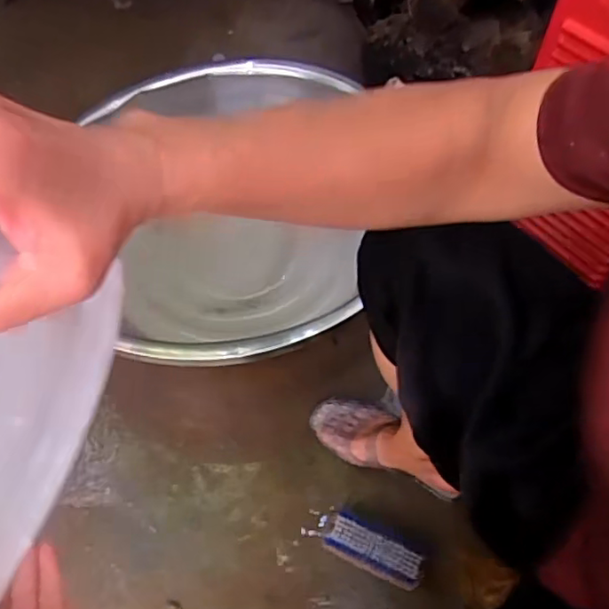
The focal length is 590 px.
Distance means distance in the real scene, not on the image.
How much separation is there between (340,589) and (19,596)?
43.9 centimetres

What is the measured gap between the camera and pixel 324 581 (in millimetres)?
739

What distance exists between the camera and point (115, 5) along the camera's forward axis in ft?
4.764

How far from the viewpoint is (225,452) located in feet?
3.056

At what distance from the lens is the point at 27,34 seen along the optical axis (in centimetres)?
150.6

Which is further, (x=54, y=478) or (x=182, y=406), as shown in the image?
(x=182, y=406)

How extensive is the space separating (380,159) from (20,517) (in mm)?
359

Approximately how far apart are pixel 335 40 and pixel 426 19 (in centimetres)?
59.9

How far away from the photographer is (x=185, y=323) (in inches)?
36.76

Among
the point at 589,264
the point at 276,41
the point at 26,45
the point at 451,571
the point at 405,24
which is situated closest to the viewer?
the point at 589,264

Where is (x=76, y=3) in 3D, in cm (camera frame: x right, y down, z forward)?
(-55.6, -73.6, 144.9)

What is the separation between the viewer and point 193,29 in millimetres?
1532

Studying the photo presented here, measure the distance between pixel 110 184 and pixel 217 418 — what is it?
74.6 cm

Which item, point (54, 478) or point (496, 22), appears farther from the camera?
point (496, 22)

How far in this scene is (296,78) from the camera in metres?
1.097

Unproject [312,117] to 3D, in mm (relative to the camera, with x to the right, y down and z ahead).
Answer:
(4, -98, 310)

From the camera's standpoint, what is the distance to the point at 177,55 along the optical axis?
5.291 ft

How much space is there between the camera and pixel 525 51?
2.396ft

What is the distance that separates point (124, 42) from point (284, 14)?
45.1cm

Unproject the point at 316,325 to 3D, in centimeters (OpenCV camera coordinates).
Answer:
(1.5, 2.6, 74.9)

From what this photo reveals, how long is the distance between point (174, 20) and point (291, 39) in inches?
13.25

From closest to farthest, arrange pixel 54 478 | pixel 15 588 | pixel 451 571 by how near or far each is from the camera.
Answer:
pixel 15 588, pixel 54 478, pixel 451 571

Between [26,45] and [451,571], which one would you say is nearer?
[451,571]
